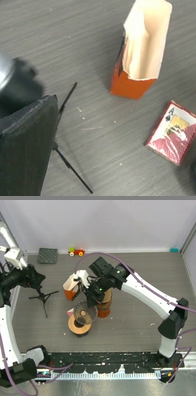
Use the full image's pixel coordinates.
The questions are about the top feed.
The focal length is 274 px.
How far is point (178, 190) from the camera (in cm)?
46.4
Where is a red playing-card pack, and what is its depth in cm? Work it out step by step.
Position in the image: (175, 132)
Endpoints: (161, 155), (187, 110)
Span in the image = sqrt((187 - 161)^2 + (155 - 110)^2) = 52 px
True span ≈ 9.2 cm
Depth = focal length * true span / span in the image = 274 * 9.2 / 52 = 48.5 cm
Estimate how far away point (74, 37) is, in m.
0.538
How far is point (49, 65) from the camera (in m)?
0.512
